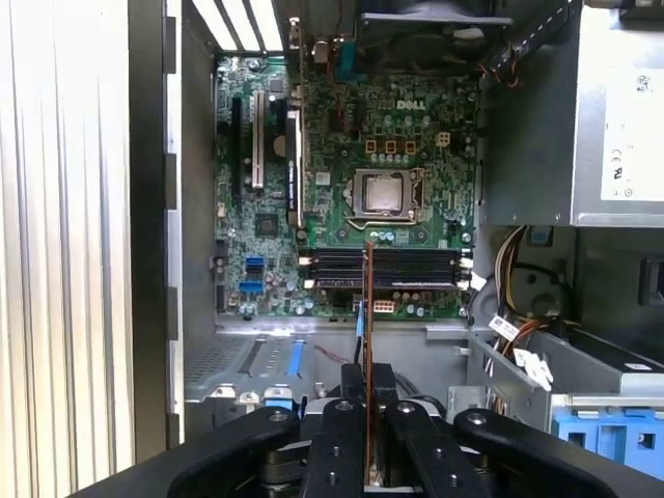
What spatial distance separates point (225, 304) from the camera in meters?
0.39

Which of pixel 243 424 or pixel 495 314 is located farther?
pixel 495 314

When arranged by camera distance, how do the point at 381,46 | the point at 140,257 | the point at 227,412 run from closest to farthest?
1. the point at 140,257
2. the point at 227,412
3. the point at 381,46

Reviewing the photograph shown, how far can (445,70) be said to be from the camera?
0.32 m

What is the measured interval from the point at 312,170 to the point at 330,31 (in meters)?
0.12

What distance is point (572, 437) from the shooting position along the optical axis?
253 millimetres

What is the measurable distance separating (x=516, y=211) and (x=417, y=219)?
0.297ft

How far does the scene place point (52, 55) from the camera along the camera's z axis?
384 millimetres

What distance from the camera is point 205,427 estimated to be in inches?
10.15

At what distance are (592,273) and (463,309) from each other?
12.1 centimetres

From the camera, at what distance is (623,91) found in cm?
24.3

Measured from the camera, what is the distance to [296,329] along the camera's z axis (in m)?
0.41

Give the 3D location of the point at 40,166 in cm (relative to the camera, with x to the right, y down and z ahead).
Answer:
(-28.2, -8.4, 39.1)

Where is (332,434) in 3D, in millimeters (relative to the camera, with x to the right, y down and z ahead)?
(0, 44, 100)

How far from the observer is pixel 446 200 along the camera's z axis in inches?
15.28

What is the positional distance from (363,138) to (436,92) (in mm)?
80

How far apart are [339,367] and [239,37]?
318 mm

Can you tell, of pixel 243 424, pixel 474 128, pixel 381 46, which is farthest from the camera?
pixel 474 128

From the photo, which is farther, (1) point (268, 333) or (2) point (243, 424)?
(1) point (268, 333)

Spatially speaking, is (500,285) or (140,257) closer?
(140,257)

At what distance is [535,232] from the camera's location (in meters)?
0.40

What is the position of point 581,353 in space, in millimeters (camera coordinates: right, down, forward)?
(183, 73, 298)

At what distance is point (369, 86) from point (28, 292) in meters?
0.39
